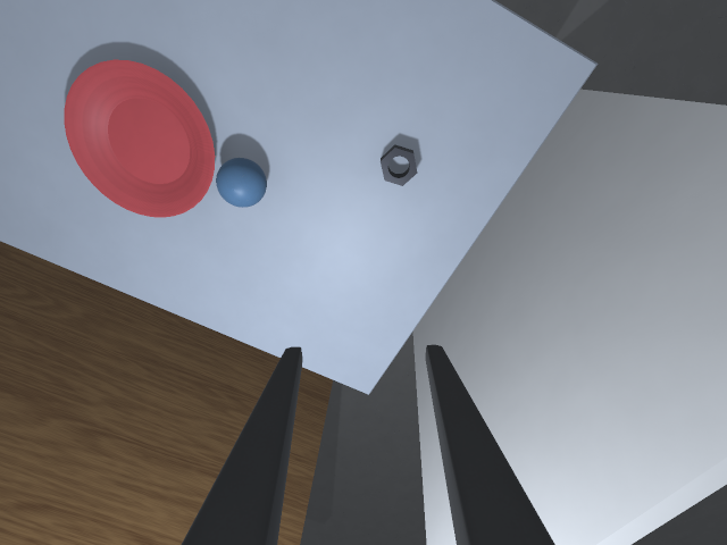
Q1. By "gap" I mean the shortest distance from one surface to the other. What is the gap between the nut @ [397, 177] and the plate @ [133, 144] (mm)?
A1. 191 mm

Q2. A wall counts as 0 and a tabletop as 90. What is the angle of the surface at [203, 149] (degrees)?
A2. 61°

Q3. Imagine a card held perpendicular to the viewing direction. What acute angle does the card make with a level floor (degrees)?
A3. 28°

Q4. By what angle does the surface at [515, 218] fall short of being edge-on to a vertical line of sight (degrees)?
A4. 0°

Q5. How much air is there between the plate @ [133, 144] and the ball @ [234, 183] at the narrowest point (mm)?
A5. 8 mm

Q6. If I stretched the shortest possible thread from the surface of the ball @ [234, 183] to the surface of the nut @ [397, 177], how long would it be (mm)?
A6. 135 mm

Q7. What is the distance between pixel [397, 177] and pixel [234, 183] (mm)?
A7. 182 mm

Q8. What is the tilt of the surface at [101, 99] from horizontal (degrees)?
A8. 27°

